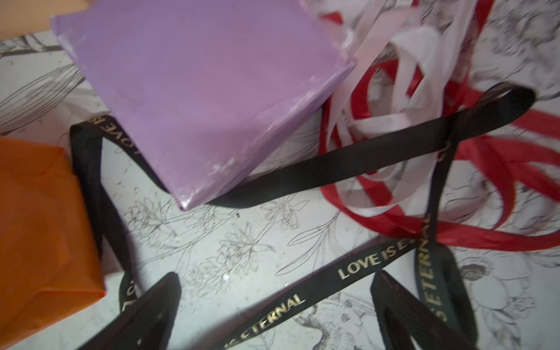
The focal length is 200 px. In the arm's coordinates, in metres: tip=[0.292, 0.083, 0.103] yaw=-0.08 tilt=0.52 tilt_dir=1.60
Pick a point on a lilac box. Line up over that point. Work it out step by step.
Lilac box: at (197, 90)
Going straight down, the gripper lands at: (282, 233)
Gap right in the picture ≈ -0.047 m
Gap up in the picture ≈ 0.096 m
Picture right, in the arm's axes = (cos(yaw), sin(yaw)) = (cos(-0.08), sin(-0.08)) = (0.997, -0.080)
Picture up, in the arm's axes = (-sin(yaw), cos(yaw)) = (0.080, 0.997)
Move = gap right × picture right + gap up × picture up = -0.047 × (0.997, -0.080) + 0.096 × (0.080, 0.997) = (-0.039, 0.099) m
Target = tip + move = (0.292, 0.083) + (-0.039, 0.099) = (0.253, 0.182) m
Distance to move = √((-0.039)² + 0.099²) = 0.106 m
Lined up already (within 0.02 m)? 0.106 ≥ 0.02, so no
